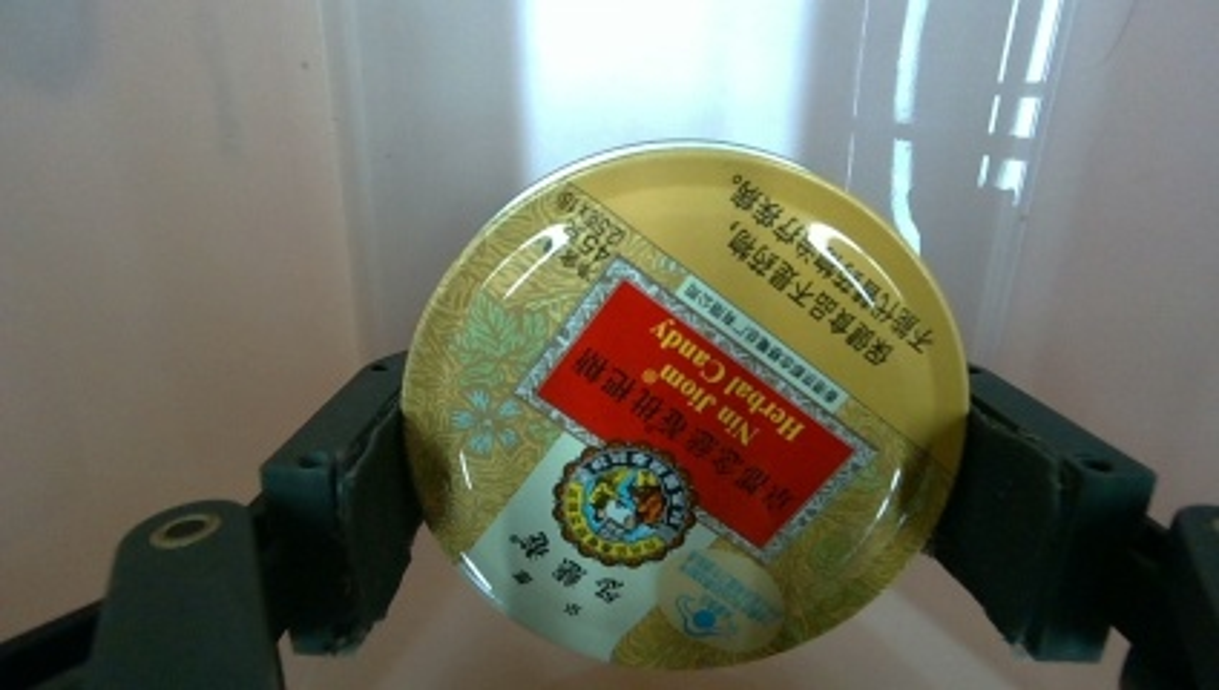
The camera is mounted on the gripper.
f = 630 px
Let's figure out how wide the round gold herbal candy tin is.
Approx. 6.2 centimetres.
